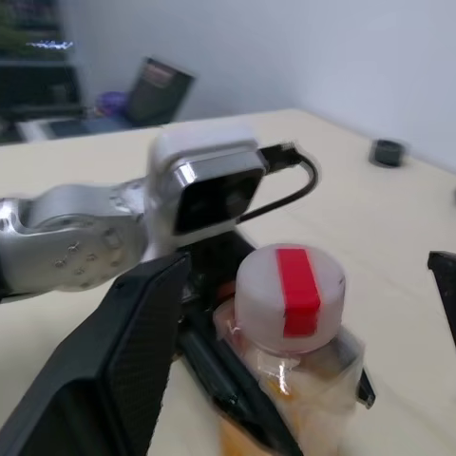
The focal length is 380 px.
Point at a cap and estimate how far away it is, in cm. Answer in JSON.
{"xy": [290, 284], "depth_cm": 12.5}
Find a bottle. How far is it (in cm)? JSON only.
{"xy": [281, 320], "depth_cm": 12.1}
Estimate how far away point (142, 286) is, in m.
0.075
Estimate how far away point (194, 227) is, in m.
0.185
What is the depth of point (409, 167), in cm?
70.9
